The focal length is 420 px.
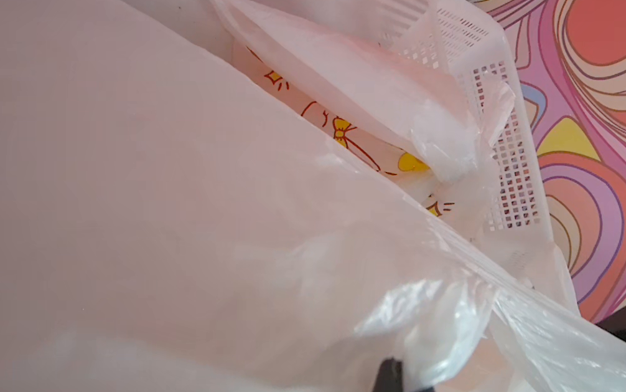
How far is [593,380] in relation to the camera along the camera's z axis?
0.455ft

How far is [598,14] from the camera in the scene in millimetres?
629

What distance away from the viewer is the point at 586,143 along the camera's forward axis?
0.664 metres

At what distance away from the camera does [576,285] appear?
702 millimetres

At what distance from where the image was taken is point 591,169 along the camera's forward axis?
0.662 meters

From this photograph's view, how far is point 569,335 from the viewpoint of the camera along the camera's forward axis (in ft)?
0.442

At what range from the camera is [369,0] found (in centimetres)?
53.7
